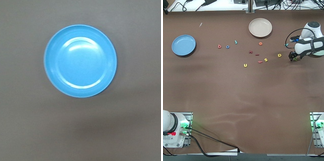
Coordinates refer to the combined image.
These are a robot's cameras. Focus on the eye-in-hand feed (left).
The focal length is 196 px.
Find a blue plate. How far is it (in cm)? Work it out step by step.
Position in the image: (53, 70)
Edges: (80, 24), (80, 97)
Apparent span = 97 − 24 = 73 px
Physical span ≈ 19.7 cm
Depth = focal length × physical span / apparent span = 196 × 19.7 / 73 = 52.9 cm
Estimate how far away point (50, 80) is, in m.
0.540
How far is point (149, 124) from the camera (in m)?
0.601
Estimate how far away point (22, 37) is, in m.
0.538
